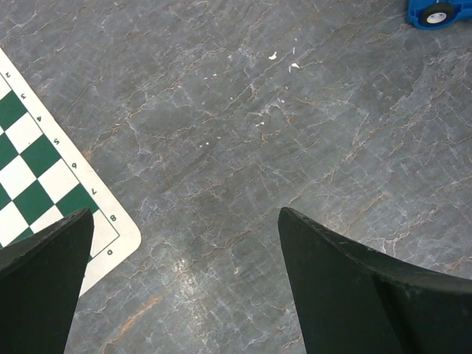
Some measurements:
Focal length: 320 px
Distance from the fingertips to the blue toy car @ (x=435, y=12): 33.4 cm.
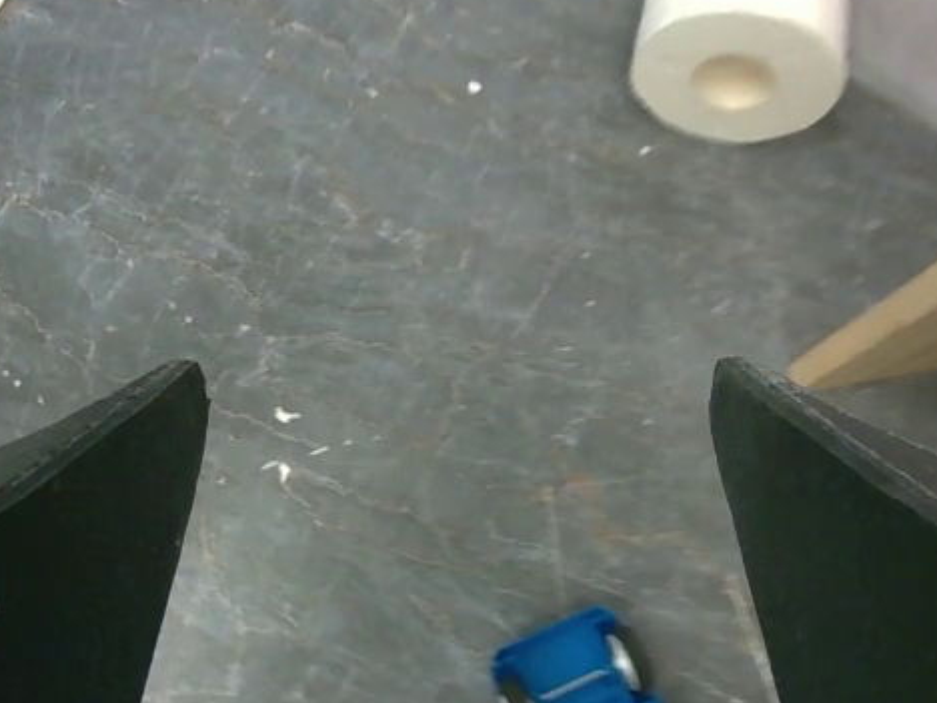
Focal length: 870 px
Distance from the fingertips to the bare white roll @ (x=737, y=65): 33.3 cm.
